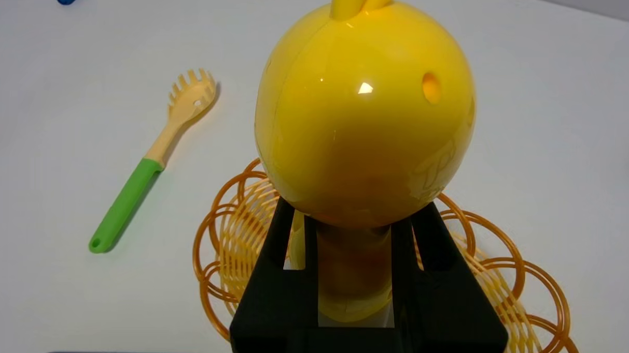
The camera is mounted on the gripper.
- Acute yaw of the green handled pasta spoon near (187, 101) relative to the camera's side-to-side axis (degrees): 79°
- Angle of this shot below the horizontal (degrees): 55°
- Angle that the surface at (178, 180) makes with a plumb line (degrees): 90°
